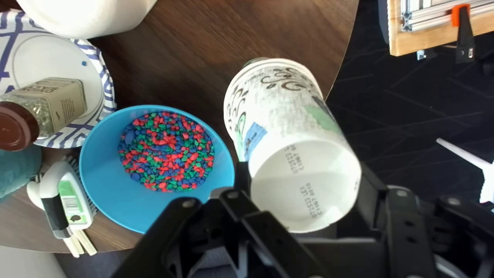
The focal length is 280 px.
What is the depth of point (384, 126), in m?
1.55
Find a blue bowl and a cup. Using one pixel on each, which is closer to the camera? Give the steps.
Blue bowl: pixel (132, 205), depth ≈ 36.7 cm
Cup: pixel (283, 129), depth ≈ 14.8 cm
Comparison: 14.8 < 36.7
Closer to the camera: cup
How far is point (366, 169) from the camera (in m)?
0.15
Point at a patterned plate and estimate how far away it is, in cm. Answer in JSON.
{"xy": [41, 55], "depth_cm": 32.0}
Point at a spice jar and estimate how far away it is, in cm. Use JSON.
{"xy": [40, 107], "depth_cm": 26.9}
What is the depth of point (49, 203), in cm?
33.6
